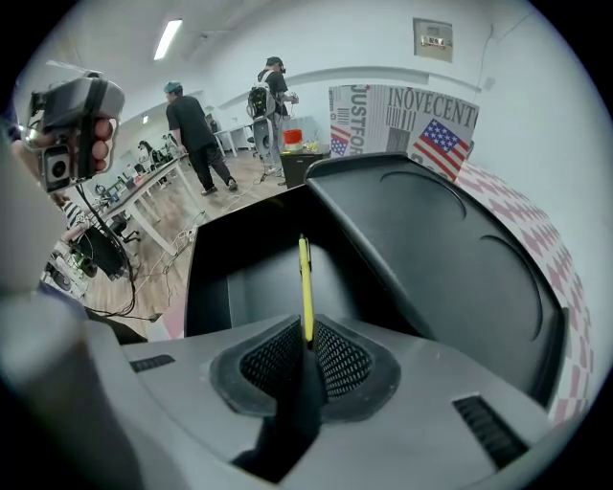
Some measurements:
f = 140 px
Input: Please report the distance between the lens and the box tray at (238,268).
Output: 15.2 cm
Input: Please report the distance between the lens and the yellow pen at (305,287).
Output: 12.2 cm
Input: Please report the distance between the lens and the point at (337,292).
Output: 12.5 cm
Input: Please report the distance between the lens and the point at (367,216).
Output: 9.2 cm
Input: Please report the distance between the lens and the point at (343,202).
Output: 10.3 cm
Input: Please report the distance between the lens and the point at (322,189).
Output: 11.6 cm
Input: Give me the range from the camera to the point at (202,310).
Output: 9.0 cm
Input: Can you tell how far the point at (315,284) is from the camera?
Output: 13.2 cm
